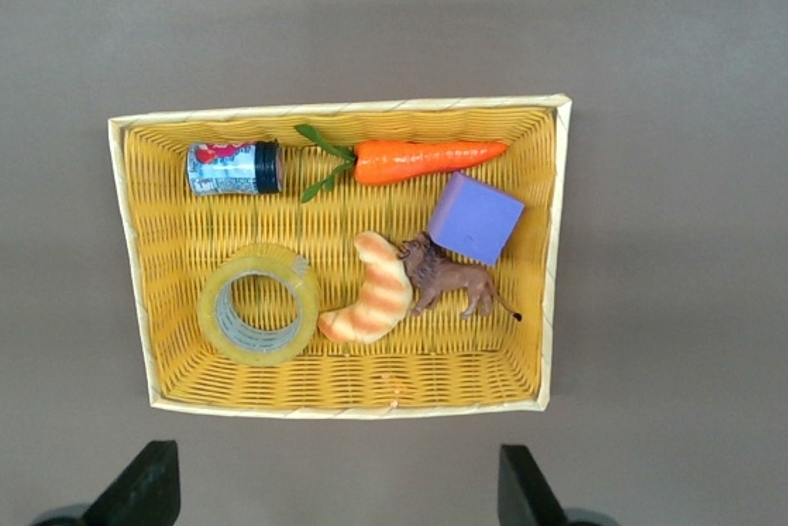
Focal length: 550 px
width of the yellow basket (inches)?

15.2

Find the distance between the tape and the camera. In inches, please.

20.9

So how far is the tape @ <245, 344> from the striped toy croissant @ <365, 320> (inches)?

4.7

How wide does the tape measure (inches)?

4.4

